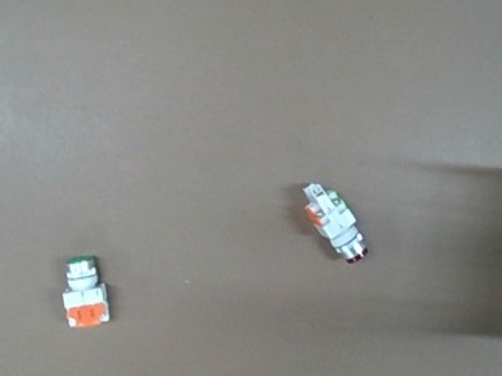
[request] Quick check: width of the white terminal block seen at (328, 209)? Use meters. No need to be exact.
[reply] Roughly 0.04 m.
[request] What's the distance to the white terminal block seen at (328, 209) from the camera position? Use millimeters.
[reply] Roughly 563 mm.
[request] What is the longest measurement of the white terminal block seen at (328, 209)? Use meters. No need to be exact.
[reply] Roughly 0.09 m.
